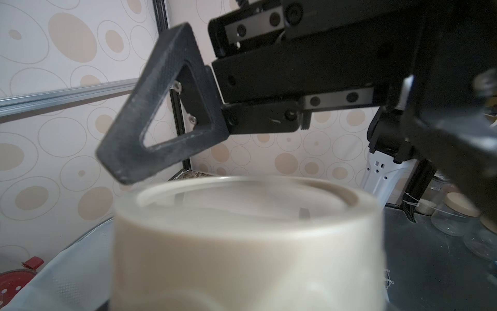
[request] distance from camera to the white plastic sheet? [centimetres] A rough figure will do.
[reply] 25
